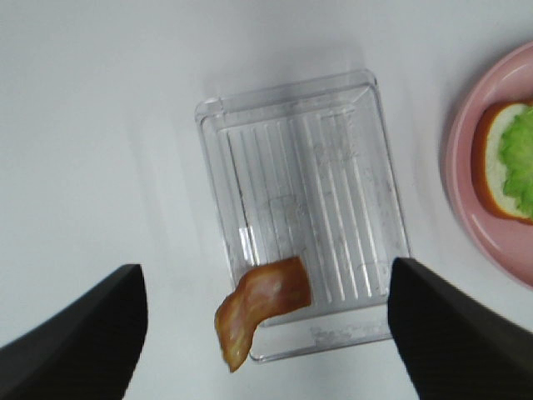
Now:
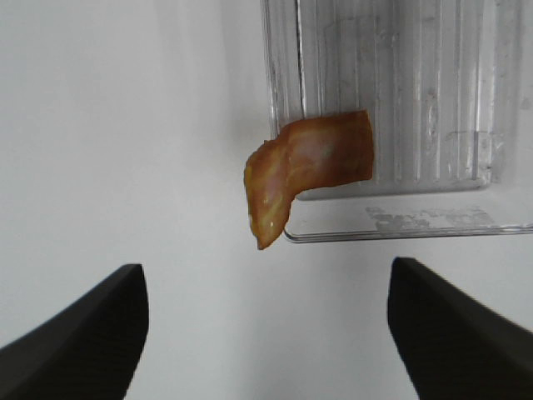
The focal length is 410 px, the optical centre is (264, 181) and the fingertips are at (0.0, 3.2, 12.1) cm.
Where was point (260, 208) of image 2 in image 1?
[228, 343]
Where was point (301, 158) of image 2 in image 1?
[258, 296]
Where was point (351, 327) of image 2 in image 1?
out of view
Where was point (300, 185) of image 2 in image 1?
[260, 316]
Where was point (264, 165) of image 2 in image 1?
[228, 312]
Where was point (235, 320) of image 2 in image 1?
out of view
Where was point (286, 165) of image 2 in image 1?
[245, 306]
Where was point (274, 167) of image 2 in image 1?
[235, 312]
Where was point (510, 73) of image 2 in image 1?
[386, 223]
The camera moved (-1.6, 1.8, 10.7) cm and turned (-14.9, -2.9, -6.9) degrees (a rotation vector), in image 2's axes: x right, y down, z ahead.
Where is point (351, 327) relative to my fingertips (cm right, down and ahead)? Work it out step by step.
Same point in image 1: out of view, so can't triangulate
Estimated depth ≈ 27.9 cm
Right of the camera ≈ 5.8 cm
Down from the camera ≈ 9.8 cm
From the fingertips = (right, down, depth) - fingertips = (5.8, 9.8, 27.9) - (0.0, 3.2, 12.1) = (5.8, 6.6, 15.8) cm
Is that point where the fingertips would close? no
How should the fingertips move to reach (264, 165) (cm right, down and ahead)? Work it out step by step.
Same point in image 1: (228, 312)
Lens distortion: small
With the camera's turn undone = (228, 312) rotated by (14.9, 2.9, 6.9) degrees = (242, 197)
Shift in y = 197 - 165 = 32 px
Pixels from centre = 197 - 181 = 16 px
Depth = (focal length × move down - pixels from centre × move ahead) / shift = (410 × 1.8 - 16 × 10.7) / 32 = (738 - 171.2) / 32 = 566.8 / 32 = 17.7 cm
Right of the camera = (x - centre x) × depth / focal length = (264 - 264) × 17.7 / 410 = 0.0 cm
Down from the camera = (y - centre y) × depth / focal length = (165 - 181) × 17.7 / 410 = -0.7 cm
From the fingertips = (right, down, depth) - fingertips = (0.0, -0.7, 17.7) - (0.0, 3.2, 12.1) = (0.0, -3.9, 5.6) cm
Is that point where the fingertips would close? no
